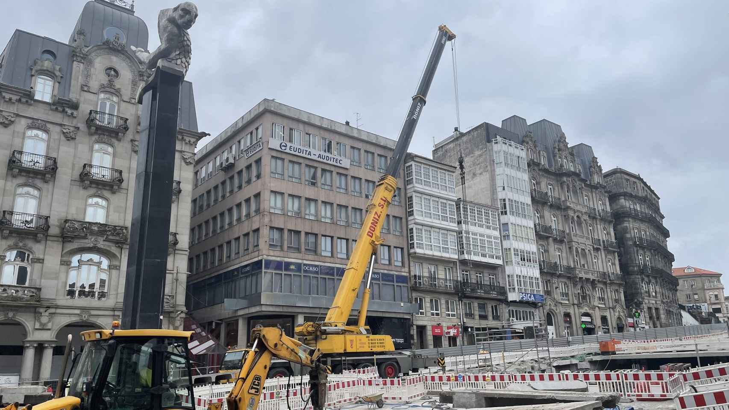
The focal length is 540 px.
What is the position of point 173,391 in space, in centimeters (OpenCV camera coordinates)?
(-313, 306, 886)

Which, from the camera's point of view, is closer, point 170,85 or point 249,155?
point 170,85

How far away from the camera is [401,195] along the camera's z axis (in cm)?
5225

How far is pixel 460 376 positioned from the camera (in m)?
21.0

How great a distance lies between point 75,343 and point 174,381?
31429 mm

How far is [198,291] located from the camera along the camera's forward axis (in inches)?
1939

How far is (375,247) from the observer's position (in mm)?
27766

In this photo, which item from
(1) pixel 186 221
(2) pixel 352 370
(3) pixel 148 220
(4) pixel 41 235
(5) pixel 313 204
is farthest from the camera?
(5) pixel 313 204

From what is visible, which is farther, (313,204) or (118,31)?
(313,204)

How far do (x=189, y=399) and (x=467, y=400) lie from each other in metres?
10.1

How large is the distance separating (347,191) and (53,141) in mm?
23068

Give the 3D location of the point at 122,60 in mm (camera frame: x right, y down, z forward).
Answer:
(-16679, -9955, 37375)

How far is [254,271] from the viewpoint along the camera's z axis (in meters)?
41.4

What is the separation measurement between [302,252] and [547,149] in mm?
42877

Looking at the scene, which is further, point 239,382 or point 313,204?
point 313,204

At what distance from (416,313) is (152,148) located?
35003 millimetres

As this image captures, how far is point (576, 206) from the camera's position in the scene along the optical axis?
71375mm

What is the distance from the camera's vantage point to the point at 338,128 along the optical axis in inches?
1930

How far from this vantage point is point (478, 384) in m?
19.8

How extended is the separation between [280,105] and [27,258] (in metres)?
21.9

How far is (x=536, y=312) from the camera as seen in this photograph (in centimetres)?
5947

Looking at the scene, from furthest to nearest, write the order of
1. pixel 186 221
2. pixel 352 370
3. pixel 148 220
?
pixel 186 221 → pixel 352 370 → pixel 148 220

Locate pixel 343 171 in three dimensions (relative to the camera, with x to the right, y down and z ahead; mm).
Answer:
(-1888, -3033, 48344)
